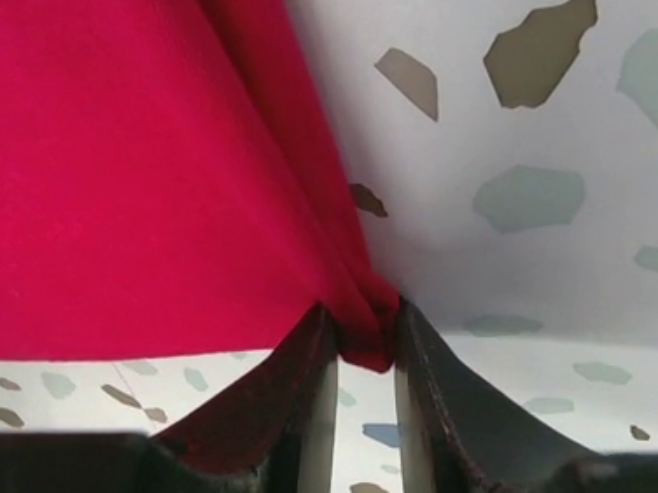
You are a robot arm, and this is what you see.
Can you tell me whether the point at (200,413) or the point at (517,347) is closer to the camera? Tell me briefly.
Going with the point at (200,413).
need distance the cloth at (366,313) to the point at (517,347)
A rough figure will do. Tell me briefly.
Roughly 0.03 m in a straight line.
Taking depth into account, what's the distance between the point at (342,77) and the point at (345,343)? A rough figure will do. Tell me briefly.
roughly 0.06 m
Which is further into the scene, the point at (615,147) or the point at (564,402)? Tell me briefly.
The point at (564,402), by depth.
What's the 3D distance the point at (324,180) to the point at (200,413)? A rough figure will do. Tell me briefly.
It comes to 0.05 m.
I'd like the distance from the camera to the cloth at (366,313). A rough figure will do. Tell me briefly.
0.14 m or so.
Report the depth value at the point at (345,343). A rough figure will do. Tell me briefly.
I'd estimate 0.15 m.
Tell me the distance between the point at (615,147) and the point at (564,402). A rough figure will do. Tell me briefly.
Approximately 0.07 m.
